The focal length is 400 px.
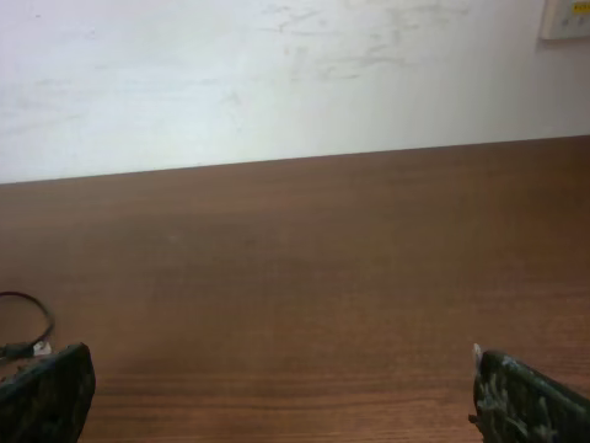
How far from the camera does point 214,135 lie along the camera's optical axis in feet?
1.968

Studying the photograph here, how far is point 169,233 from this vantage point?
459mm

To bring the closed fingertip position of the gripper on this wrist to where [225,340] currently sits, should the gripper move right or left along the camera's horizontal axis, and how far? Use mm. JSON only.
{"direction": "left", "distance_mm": 53}

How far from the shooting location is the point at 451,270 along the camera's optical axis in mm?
363

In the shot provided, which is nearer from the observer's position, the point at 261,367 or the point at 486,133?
the point at 261,367

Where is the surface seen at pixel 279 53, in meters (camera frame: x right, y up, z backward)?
(-0.021, 0.229, -0.543)

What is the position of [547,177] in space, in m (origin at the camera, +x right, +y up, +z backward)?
(0.313, 0.054, -0.497)

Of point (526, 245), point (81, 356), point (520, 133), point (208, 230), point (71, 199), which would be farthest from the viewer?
point (520, 133)

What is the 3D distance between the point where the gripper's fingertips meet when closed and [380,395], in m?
0.195

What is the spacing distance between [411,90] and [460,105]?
7.8 cm

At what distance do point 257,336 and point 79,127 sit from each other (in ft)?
1.529

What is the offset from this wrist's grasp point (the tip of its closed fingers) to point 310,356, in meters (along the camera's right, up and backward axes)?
(0.013, -0.065, -0.200)

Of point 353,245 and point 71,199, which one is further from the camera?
point 71,199

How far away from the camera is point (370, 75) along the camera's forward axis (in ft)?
1.832

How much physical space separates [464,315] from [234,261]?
0.216 metres

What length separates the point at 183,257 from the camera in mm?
415

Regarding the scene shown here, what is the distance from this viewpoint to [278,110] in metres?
0.581

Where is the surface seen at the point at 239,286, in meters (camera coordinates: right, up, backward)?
(-0.052, -0.060, -0.369)

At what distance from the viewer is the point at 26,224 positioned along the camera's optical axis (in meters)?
0.507

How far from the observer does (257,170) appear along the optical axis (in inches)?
23.29

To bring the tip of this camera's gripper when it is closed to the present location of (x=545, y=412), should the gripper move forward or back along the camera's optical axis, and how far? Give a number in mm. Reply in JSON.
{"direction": "back", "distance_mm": 24}

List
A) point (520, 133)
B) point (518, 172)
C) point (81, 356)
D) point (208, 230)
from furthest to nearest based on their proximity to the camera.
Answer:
point (520, 133), point (518, 172), point (208, 230), point (81, 356)

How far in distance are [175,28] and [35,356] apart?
1.395ft

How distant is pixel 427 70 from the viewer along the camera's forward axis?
1.823 feet

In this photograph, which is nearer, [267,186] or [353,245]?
[353,245]

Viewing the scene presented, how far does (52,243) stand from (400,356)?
0.408 m

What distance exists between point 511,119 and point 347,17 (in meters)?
0.287
